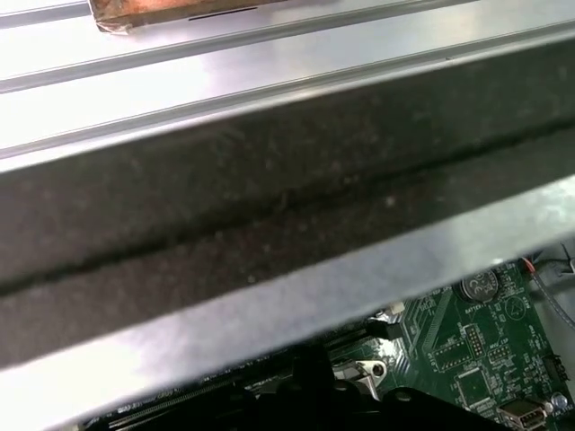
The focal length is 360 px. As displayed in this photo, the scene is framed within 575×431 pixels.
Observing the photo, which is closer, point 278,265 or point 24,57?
point 278,265

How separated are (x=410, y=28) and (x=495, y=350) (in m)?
0.201

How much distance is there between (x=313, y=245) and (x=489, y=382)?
0.656 feet

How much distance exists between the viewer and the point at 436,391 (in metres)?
0.176

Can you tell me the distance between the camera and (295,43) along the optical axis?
0.219 m

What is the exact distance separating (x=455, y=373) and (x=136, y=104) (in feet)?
0.734

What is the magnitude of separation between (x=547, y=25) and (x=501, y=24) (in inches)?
1.33

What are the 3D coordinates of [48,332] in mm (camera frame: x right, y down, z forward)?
(-16, 8, 24)

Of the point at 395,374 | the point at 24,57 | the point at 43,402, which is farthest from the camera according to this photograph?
the point at 24,57

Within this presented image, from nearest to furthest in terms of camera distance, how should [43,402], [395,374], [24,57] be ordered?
[43,402], [395,374], [24,57]

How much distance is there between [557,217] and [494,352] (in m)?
0.186

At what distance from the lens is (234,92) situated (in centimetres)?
20.9

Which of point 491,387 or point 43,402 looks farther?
point 491,387

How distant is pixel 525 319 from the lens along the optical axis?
19.0cm

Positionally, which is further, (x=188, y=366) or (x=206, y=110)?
(x=206, y=110)

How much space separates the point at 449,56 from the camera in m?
0.231

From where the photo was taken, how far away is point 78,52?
200mm

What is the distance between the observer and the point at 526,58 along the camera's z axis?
33 millimetres

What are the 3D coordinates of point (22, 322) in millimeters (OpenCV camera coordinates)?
(-18, 7, 24)

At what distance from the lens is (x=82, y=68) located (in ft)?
0.653

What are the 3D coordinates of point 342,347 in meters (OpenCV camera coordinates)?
(0.027, 0.061, 0.172)

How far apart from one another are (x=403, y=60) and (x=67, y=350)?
0.247m

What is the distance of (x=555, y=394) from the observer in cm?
18.3
